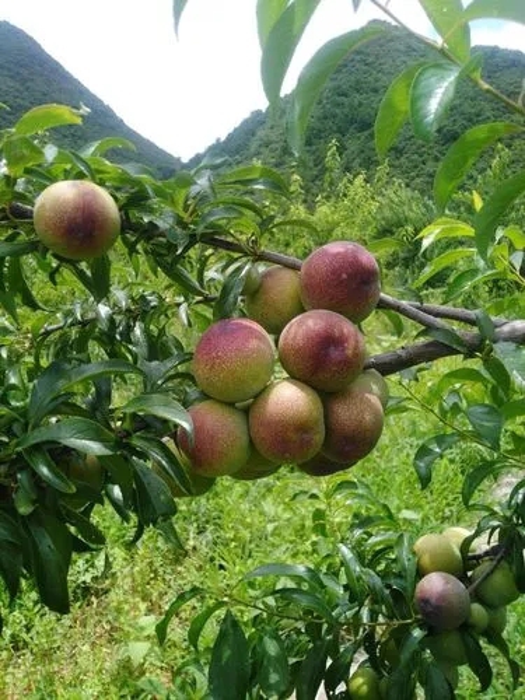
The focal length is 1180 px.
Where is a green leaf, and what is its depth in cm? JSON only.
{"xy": [319, 77], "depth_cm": 55.9}
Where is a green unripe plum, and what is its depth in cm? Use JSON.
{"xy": [76, 219], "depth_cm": 65.1}
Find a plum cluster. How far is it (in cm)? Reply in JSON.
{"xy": [289, 373], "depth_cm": 68.5}
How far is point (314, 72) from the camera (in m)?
0.56
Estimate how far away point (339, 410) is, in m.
0.68
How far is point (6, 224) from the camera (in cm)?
70.0
